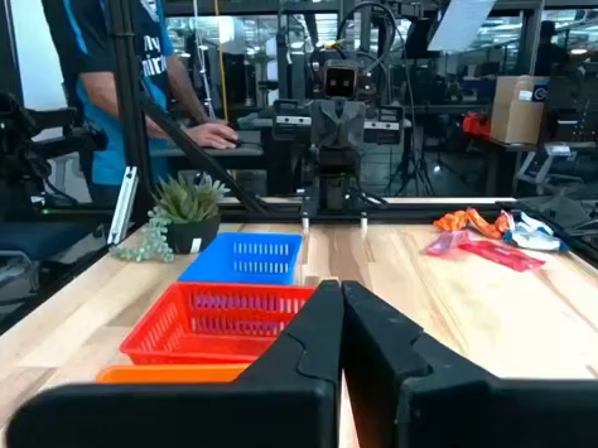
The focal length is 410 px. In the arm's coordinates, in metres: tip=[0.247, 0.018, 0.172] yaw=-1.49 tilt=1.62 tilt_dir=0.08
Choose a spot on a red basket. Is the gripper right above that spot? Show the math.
Red basket: pixel (215, 323)
Where the gripper would land: below the image
Gap right in the image ≈ -0.102 m
Gap up in the image ≈ 0.272 m
Image right, in the arm's axes = (cos(yaw), sin(yaw)) = (cos(-1.49), sin(-1.49)) = (0.081, -0.997)
Image up, in the arm's axes = (-sin(yaw), cos(yaw)) = (0.997, 0.081)
Move = gap right · image right + gap up · image up = -0.102 · (0.081, -0.997) + 0.272 · (0.997, 0.081) = (0.263, 0.124) m
Goal = tip + move = (0.247, 0.018) + (0.263, 0.124) = (0.510, 0.142) m
Distance to move = √(0.263² + 0.124²) = 0.291 m
Lined up (within 0.02 m)? 0.291 ≥ 0.02, so no
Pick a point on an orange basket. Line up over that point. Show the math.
Orange basket: pixel (169, 372)
Where the gripper would land: below the image
Gap right in the image ≈ -0.106 m
Gap up in the image ≈ 0.147 m
Image right, in the arm's axes = (cos(yaw), sin(yaw)) = (cos(-1.49), sin(-1.49)) = (0.081, -0.997)
Image up, in the arm's axes = (-sin(yaw), cos(yaw)) = (0.997, 0.081)
Move = gap right · image right + gap up · image up = -0.106 · (0.081, -0.997) + 0.147 · (0.997, 0.081) = (0.138, 0.118) m
Goal = tip + move = (0.247, 0.018) + (0.138, 0.118) = (0.385, 0.136) m
Distance to move = √(0.138² + 0.118²) = 0.182 m
Lined up before moving (within 0.02 m)? 0.182 ≥ 0.02, so no
